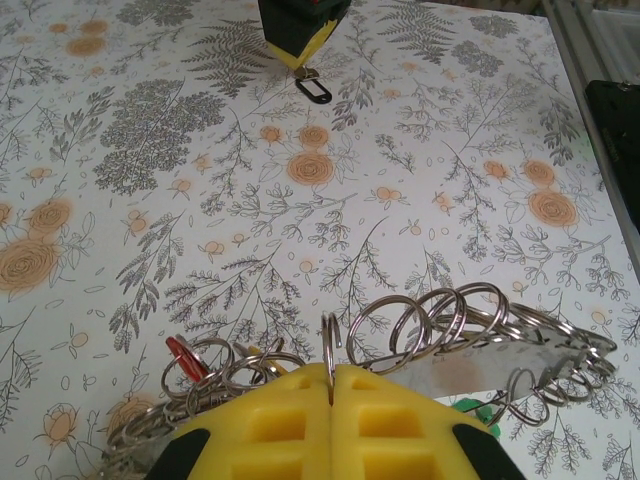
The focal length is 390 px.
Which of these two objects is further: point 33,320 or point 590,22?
point 590,22

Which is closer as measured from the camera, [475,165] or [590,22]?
[475,165]

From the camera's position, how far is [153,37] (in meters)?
0.440

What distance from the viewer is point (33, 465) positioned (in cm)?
19.9

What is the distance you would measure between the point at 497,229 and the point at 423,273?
0.077 metres

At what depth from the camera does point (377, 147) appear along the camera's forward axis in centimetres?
35.0

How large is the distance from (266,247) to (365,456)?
0.762ft

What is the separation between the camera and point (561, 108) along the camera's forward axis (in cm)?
39.8

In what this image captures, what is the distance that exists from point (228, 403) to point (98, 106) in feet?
1.269

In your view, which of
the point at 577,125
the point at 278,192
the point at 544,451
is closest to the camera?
the point at 544,451

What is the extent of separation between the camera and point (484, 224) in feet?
0.999

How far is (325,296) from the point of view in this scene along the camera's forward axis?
263 millimetres

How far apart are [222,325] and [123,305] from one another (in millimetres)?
67

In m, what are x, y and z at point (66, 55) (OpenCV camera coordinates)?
(-0.275, -0.198, 0.413)

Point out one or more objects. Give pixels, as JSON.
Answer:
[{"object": "keyring", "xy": [329, 345]}]

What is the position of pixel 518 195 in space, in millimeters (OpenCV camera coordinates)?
(163, -38, 324)

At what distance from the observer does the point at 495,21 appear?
19.69 inches

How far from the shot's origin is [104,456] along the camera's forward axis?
0.664 ft
